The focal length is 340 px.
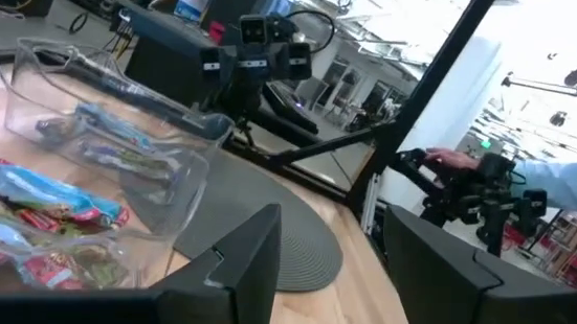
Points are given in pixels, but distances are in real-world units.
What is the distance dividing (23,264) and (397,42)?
188.99 inches

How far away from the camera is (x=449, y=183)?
810 millimetres

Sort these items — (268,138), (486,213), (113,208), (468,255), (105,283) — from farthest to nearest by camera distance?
(268,138), (486,213), (113,208), (105,283), (468,255)

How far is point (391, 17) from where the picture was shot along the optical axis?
4.389m

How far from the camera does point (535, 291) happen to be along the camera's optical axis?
55mm

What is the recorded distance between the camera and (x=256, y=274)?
0.239 ft

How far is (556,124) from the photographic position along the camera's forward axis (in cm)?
389.0

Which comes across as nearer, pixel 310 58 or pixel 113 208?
pixel 113 208

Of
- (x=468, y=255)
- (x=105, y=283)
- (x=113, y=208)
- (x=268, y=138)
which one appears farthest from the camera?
(x=268, y=138)

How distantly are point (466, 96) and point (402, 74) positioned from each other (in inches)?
32.37

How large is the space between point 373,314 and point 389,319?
0.086ft

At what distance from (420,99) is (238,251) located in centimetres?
77.1

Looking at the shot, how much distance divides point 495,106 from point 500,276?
4840 mm

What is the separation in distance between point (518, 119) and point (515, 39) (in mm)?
975

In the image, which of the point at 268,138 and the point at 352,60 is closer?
the point at 268,138

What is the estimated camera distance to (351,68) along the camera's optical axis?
438.7cm

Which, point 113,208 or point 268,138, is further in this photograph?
point 268,138

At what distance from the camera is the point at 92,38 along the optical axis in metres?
3.856

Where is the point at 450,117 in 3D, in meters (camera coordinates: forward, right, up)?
(4.093, 2.005, 0.550)

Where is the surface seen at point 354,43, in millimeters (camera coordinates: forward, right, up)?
(4338, 854, 1537)

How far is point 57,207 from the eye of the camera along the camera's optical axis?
298mm

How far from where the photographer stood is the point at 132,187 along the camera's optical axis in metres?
0.411

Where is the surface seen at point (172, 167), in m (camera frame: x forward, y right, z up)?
(0.487, -0.164, -0.008)
